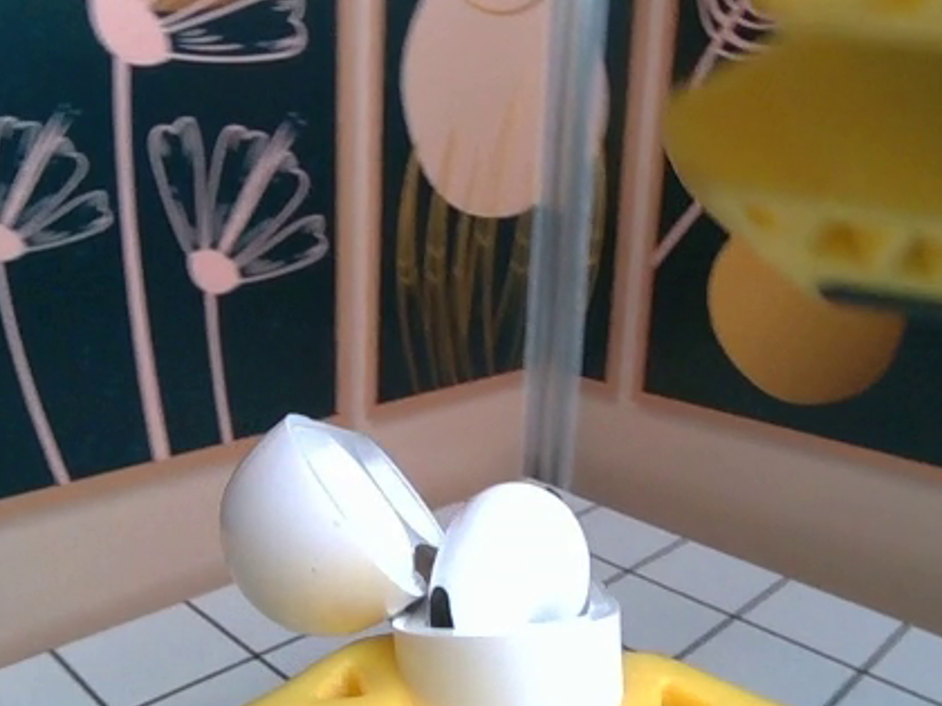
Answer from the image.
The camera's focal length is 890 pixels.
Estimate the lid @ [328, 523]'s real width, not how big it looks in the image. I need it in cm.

about 1.9 cm

